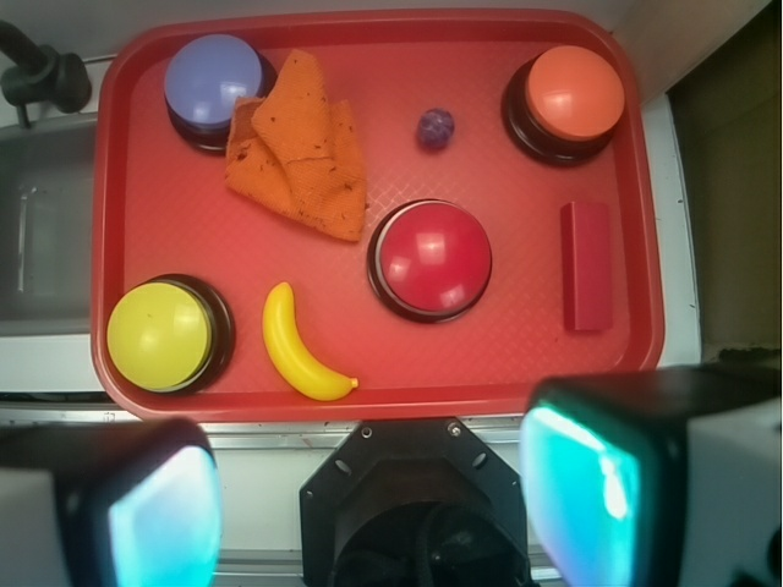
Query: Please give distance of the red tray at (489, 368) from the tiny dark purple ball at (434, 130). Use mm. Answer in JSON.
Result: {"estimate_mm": 173}
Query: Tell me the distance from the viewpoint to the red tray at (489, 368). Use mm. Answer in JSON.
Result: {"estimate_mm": 288}
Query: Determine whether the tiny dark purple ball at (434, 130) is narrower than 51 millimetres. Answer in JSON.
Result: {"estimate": true}
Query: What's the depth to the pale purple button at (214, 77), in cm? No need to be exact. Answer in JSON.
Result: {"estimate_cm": 27}
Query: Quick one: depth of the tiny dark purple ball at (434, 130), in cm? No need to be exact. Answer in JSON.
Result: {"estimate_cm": 28}
